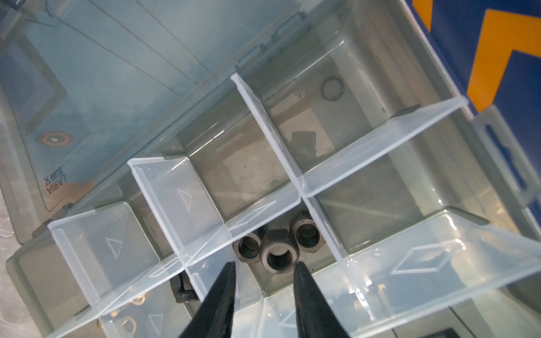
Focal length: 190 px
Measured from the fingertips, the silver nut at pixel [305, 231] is 0.053 metres away.
